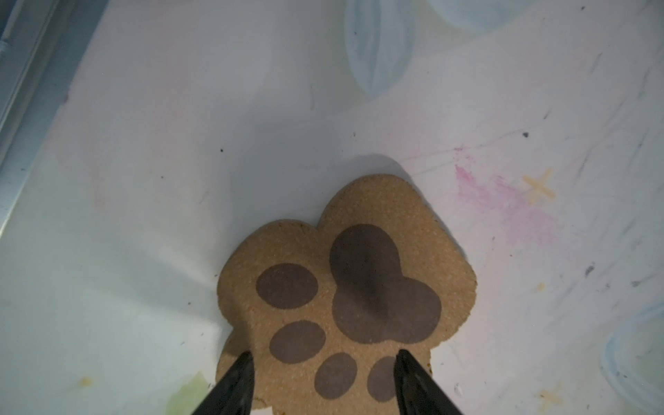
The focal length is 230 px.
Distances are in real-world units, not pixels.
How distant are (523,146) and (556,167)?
0.078ft

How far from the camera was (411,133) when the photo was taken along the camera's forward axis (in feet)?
0.328

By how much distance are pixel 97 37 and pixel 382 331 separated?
155 millimetres

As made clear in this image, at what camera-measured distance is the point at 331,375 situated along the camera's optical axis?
0.115m

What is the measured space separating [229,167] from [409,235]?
0.083 m

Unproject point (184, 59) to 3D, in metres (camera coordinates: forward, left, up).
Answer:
(0.080, 0.049, 0.052)

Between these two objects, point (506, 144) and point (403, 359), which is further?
point (506, 144)

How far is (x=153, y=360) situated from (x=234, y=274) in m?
0.051

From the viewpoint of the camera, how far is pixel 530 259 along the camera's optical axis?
126 mm

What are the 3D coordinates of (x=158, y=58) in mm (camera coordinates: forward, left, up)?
(79, 57, 51)

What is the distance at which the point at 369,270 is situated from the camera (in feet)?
0.359

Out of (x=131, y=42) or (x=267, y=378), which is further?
(x=267, y=378)

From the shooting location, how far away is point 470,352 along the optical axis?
0.132 meters

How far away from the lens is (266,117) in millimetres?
89

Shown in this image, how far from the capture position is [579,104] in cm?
11.1

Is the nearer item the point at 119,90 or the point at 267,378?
the point at 119,90

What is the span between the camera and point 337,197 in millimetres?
100
